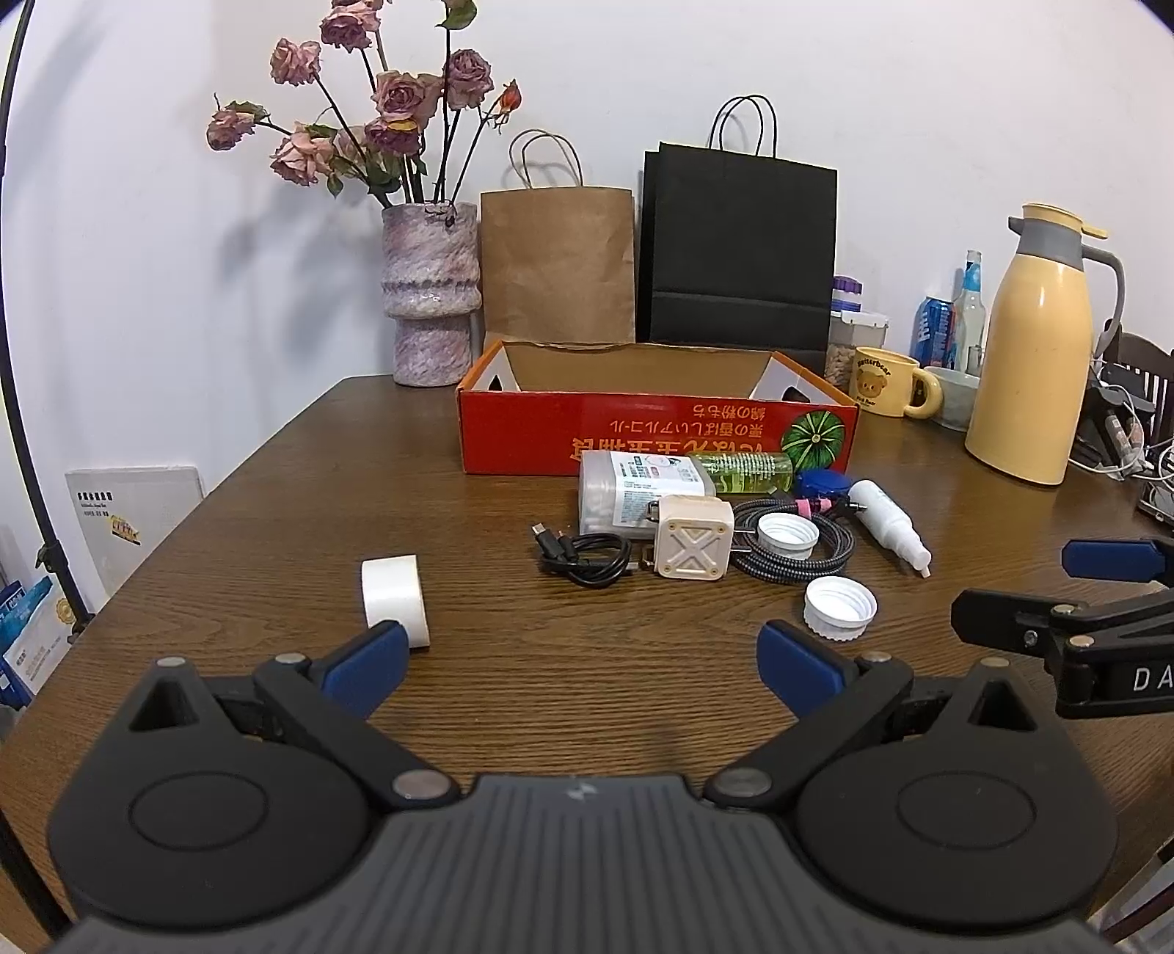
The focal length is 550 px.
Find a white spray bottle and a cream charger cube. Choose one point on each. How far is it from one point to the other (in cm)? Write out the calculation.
White spray bottle: pixel (892, 523), depth ~ 33.2 cm
Cream charger cube: pixel (692, 549), depth ~ 30.4 cm
Gap in the image plane ~ 15.0 cm
Depth gap = 33.2 - 30.4 = 2.8 cm
Straight-line distance = sqrt(gap in the image plane**2 + depth gap**2) = sqrt(15.0**2 + 2.8**2) = 15.3 cm
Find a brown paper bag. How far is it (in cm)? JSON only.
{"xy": [558, 265], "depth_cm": 68.2}
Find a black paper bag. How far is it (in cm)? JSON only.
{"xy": [738, 254], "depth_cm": 64.3}
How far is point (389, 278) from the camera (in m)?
0.62
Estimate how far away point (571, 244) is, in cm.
67.4
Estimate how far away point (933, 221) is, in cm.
72.2
